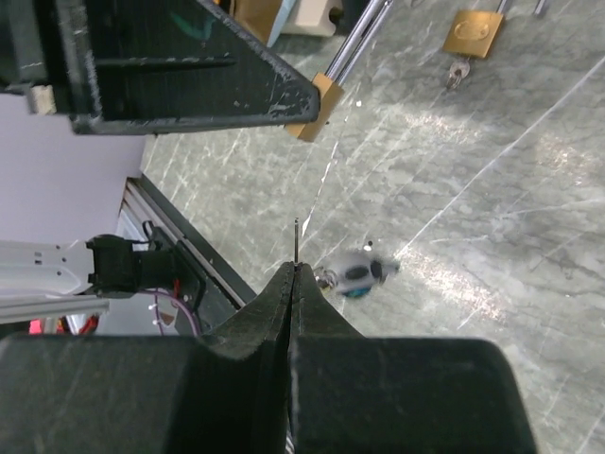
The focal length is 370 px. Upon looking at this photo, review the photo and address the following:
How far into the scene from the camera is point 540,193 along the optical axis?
0.829 ft

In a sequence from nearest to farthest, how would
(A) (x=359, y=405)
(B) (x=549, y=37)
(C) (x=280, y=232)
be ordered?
1. (A) (x=359, y=405)
2. (B) (x=549, y=37)
3. (C) (x=280, y=232)

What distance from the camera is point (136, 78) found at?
140 millimetres

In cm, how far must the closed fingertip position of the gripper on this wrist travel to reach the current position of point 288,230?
28.6

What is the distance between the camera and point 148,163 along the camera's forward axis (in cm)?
74.2

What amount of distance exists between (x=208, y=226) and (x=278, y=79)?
0.453 meters

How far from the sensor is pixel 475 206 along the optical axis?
0.929ft

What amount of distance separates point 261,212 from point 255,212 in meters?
0.012

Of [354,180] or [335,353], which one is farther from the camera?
[354,180]

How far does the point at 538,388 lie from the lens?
249mm

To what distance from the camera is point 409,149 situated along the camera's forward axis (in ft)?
1.070

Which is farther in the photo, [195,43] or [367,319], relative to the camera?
[367,319]

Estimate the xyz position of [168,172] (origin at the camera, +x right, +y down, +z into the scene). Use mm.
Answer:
(-256, -95, 673)

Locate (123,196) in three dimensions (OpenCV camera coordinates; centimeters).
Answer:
(-41.3, -6.4, 82.0)

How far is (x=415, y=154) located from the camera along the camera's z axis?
322mm

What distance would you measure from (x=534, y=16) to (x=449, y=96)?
75 mm

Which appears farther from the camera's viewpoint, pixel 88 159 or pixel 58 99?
pixel 88 159

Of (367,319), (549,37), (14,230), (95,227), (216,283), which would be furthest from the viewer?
(95,227)

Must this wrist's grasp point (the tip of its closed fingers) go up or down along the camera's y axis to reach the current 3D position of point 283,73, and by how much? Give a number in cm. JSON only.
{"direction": "up", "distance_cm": 7.5}

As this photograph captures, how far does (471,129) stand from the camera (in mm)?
288

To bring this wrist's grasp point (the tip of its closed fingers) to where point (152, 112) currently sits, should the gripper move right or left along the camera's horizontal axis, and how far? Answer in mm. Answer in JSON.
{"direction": "left", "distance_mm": 56}

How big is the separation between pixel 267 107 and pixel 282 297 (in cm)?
7.4

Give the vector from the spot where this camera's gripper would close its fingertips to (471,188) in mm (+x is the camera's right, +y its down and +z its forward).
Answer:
(130, -47, 137)

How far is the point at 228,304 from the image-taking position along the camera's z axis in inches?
20.26

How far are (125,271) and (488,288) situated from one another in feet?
1.579

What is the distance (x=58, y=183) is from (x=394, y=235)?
2.292ft

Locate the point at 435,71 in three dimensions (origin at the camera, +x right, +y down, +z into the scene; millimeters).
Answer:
(106, -130, 311)
